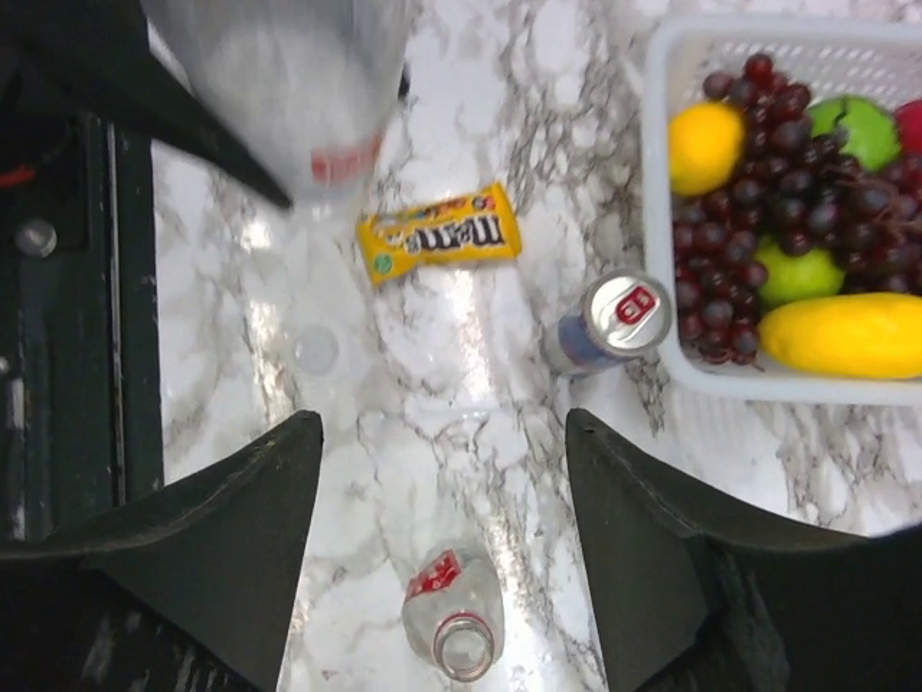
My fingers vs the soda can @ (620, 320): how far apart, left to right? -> Right by 95 millimetres
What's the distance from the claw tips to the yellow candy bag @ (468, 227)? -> ~310 millimetres
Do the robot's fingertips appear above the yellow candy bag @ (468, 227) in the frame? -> No
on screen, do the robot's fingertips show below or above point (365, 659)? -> Above
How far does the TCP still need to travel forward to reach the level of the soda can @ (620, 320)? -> ~136 millimetres
